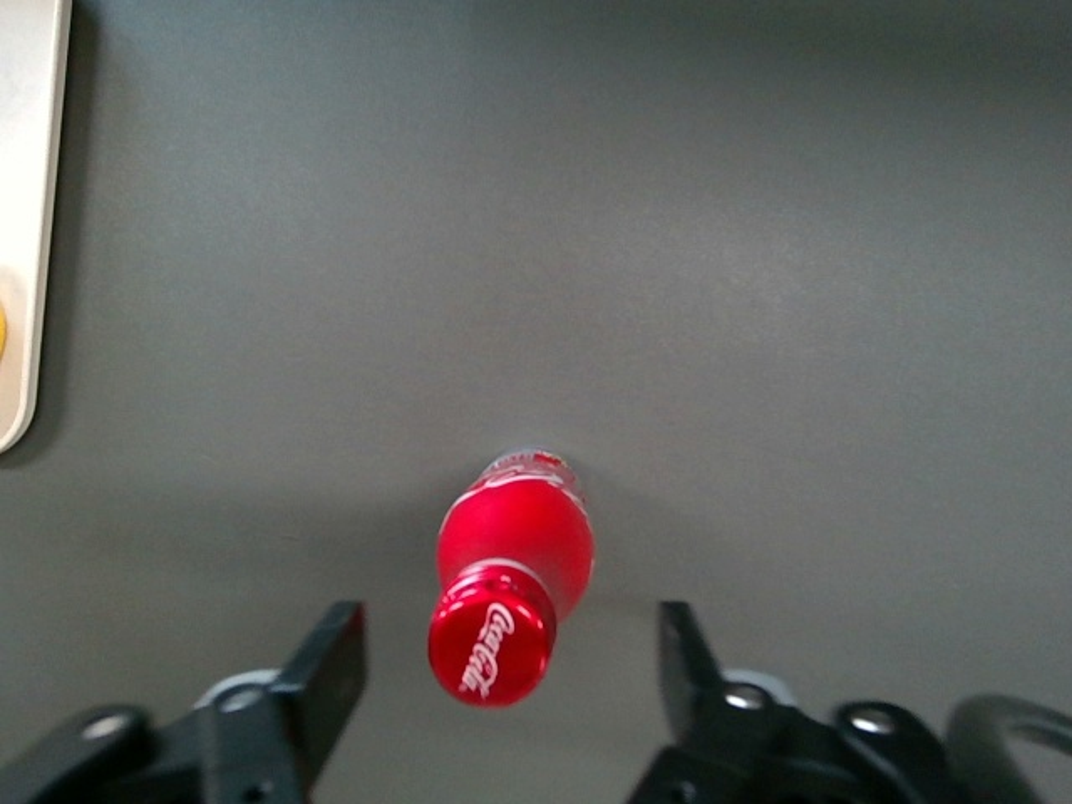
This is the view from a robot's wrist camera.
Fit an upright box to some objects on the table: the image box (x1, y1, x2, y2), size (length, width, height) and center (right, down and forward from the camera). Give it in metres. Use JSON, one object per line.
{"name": "red coca-cola bottle", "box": [429, 451, 593, 707], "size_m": [0.042, 0.042, 0.176], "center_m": [-0.004, 0.041, 0.228]}

